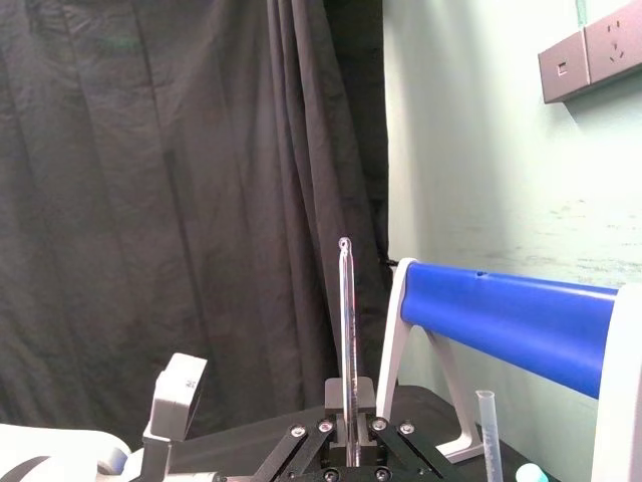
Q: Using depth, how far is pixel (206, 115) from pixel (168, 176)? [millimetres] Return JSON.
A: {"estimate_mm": 204}
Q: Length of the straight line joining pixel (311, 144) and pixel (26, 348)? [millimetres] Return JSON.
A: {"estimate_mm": 1013}
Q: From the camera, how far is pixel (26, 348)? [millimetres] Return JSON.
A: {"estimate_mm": 1130}
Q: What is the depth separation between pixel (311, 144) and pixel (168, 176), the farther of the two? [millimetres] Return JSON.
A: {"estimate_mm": 245}
